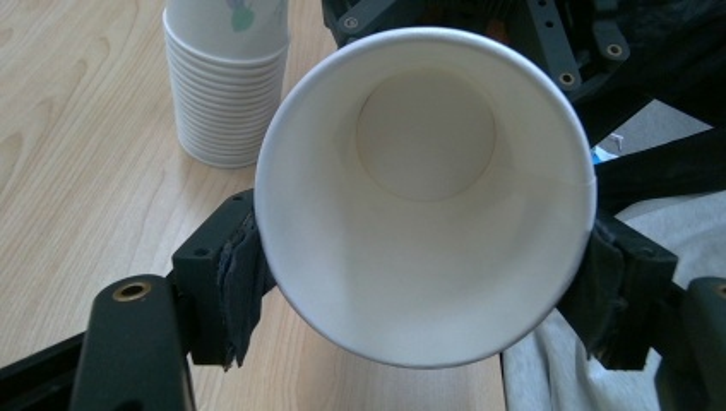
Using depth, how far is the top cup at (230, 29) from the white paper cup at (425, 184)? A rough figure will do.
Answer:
14 cm
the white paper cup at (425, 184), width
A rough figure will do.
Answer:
7 cm
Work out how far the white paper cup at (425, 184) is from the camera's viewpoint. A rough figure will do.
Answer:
14 cm
